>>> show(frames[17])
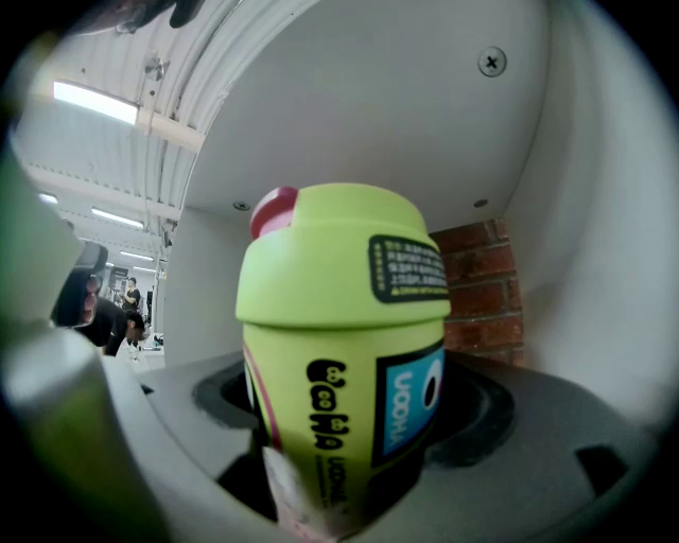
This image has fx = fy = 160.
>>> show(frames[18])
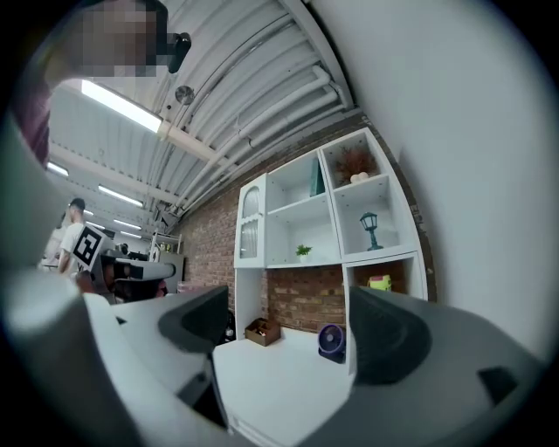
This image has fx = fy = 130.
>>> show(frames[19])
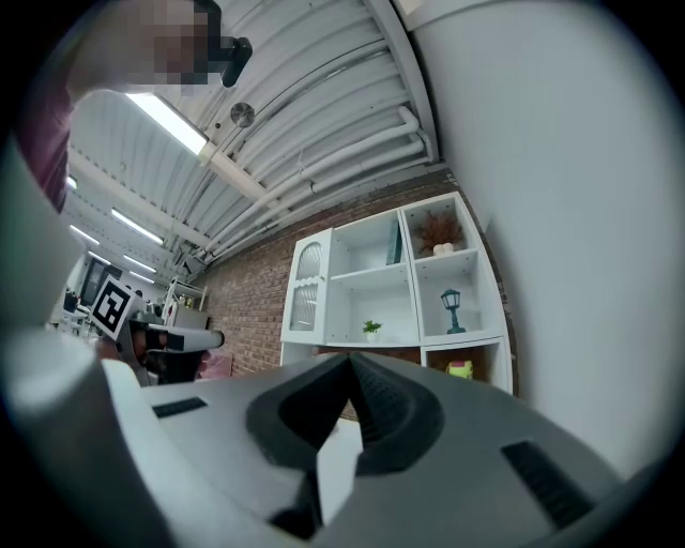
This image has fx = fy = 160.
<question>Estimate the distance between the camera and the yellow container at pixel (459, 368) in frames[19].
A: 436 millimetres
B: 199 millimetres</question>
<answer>A: 436 millimetres</answer>
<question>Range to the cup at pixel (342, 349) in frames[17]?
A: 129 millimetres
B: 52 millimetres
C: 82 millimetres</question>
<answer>B: 52 millimetres</answer>
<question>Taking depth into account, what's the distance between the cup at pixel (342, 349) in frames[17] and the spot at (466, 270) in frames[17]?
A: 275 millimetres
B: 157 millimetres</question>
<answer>A: 275 millimetres</answer>
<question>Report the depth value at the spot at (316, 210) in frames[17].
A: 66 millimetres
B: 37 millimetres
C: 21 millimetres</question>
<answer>A: 66 millimetres</answer>
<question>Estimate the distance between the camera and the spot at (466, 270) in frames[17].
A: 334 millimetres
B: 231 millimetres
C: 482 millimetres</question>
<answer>B: 231 millimetres</answer>
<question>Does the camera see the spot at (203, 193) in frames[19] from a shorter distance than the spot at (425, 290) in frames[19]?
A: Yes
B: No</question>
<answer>B: No</answer>
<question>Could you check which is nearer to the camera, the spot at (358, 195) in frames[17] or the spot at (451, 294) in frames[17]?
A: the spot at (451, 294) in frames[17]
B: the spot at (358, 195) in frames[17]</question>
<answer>B: the spot at (358, 195) in frames[17]</answer>
